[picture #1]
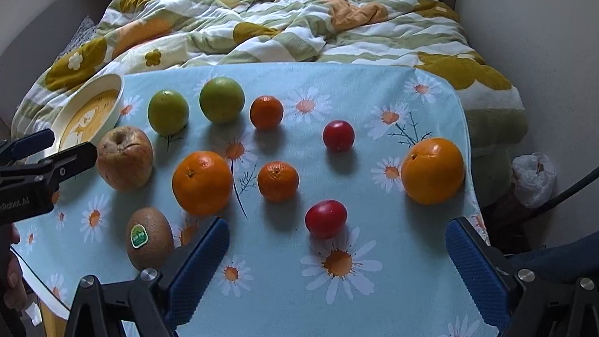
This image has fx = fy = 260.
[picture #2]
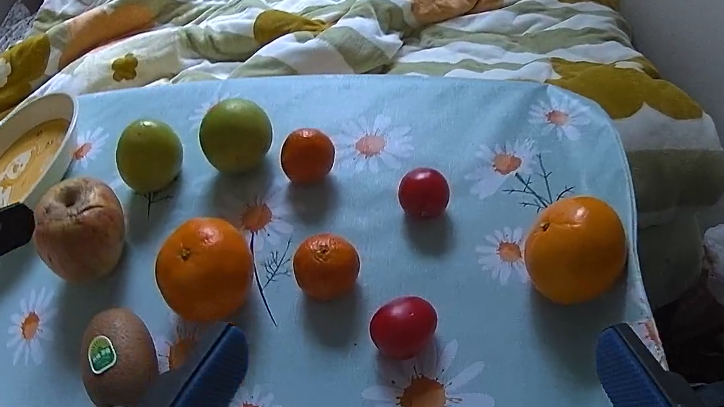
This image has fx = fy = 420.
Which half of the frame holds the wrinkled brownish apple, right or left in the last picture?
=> left
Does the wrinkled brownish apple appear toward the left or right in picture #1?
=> left
